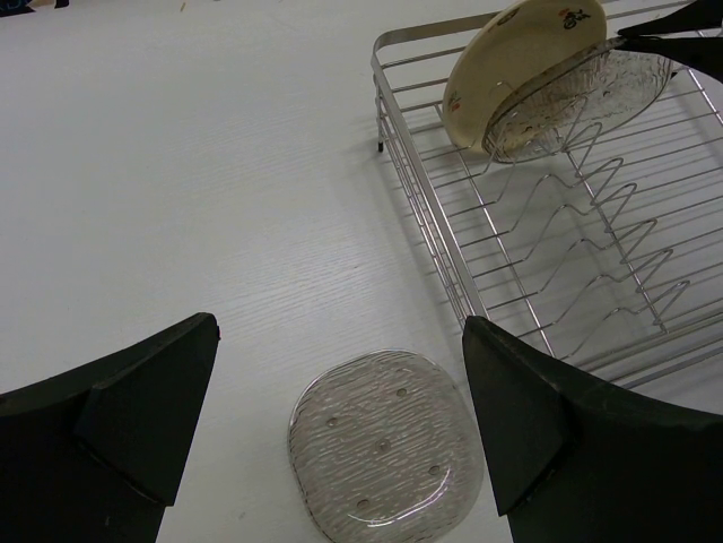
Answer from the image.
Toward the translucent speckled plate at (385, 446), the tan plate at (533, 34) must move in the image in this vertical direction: down.
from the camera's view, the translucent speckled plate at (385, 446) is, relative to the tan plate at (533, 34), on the left.
